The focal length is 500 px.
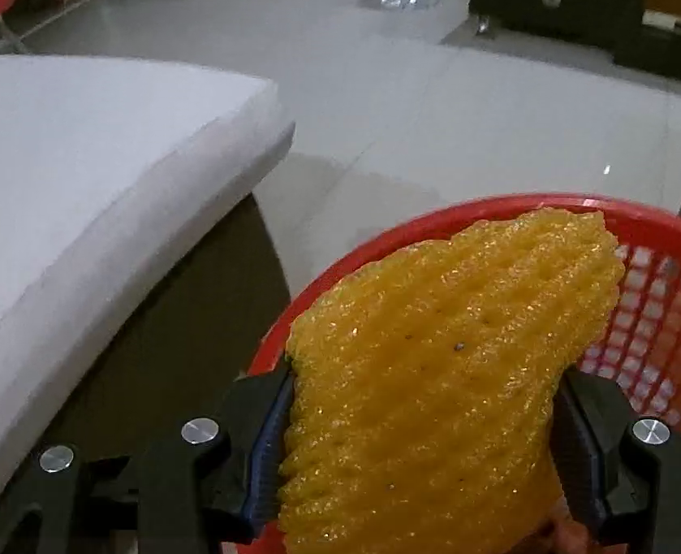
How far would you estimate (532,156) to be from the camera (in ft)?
3.092

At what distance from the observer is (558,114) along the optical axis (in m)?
1.027

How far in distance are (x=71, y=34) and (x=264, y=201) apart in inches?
82.22

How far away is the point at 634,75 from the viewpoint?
43.61 inches

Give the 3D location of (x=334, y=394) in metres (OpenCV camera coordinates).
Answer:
(-0.002, 0.021, 0.087)

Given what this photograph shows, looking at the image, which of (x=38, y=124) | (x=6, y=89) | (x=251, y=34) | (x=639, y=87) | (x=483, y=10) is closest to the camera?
(x=38, y=124)

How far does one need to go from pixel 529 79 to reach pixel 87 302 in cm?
118.3

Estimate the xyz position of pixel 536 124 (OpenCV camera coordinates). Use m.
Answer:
(0.432, -0.335, 1.014)

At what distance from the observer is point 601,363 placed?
0.229m

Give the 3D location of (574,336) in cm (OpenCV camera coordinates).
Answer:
(4.4, 1.2, 8.9)

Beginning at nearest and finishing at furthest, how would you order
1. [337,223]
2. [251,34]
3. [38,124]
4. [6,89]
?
[38,124] → [6,89] → [337,223] → [251,34]

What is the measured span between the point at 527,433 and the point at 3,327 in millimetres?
293

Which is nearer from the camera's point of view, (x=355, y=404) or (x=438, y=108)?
(x=355, y=404)

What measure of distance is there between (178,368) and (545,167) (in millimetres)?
788

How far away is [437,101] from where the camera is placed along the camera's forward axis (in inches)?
44.31

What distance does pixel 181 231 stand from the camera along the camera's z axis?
13.99 inches

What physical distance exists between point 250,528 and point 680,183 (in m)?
1.042

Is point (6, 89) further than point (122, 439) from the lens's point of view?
Yes

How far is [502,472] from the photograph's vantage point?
81mm

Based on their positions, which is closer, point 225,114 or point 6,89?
point 225,114

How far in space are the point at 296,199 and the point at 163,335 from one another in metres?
0.597

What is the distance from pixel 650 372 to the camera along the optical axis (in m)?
0.210

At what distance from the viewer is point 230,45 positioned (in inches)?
61.69
